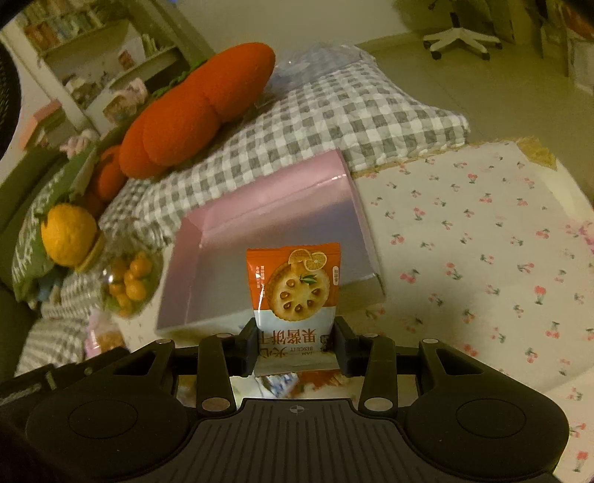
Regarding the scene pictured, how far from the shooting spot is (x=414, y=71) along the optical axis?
3.974ft

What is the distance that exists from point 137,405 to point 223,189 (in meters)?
0.39

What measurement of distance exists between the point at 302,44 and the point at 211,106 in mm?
1889

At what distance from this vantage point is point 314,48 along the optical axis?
630mm

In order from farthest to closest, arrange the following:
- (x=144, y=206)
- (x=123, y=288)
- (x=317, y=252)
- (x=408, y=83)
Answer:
1. (x=408, y=83)
2. (x=144, y=206)
3. (x=123, y=288)
4. (x=317, y=252)

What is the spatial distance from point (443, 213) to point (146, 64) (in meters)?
1.72

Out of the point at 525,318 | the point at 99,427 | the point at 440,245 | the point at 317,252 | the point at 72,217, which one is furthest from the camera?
the point at 72,217

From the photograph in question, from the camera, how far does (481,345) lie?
179mm

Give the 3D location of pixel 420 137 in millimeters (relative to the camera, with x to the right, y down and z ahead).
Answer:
(163, -158, 319)

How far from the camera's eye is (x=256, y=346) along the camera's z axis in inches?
4.42

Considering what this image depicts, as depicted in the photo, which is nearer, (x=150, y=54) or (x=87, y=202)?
(x=87, y=202)

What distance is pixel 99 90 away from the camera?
1120 mm

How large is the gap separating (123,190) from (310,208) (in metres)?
0.60

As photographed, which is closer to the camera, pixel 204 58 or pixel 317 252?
pixel 317 252

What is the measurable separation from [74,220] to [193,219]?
0.20 m

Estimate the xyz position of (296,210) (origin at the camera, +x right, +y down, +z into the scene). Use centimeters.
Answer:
(-0.2, -6.1, 36.5)

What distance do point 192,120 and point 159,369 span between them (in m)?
0.40

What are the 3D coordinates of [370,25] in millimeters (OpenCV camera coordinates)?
(538, -1710, 1474)

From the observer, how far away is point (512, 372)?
6.04 inches

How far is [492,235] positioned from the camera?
22.5 cm

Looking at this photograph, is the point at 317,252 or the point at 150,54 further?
the point at 150,54

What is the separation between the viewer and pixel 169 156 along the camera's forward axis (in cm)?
39.6

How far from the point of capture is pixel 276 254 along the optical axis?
4.47 inches
